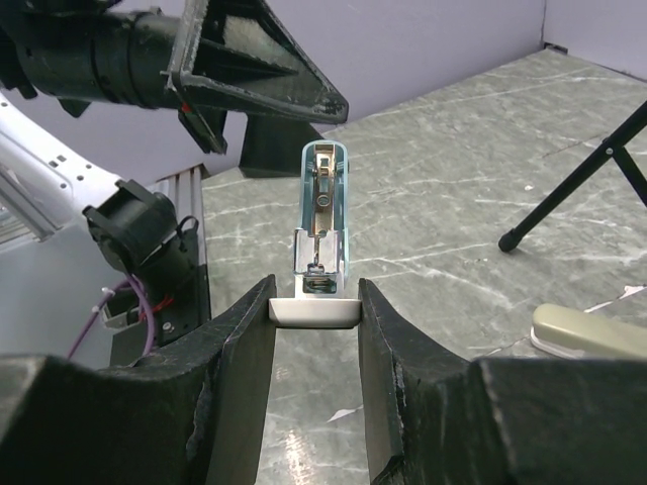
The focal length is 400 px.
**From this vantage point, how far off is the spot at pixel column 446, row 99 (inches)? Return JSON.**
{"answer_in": 28.1}

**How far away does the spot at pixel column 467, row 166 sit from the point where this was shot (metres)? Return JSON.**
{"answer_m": 0.567}

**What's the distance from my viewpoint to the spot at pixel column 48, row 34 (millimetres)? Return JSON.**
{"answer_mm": 232}

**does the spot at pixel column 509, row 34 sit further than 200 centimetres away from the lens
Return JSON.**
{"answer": false}

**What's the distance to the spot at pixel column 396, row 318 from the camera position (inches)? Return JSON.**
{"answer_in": 4.0}

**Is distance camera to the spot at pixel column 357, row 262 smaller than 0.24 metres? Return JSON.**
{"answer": false}

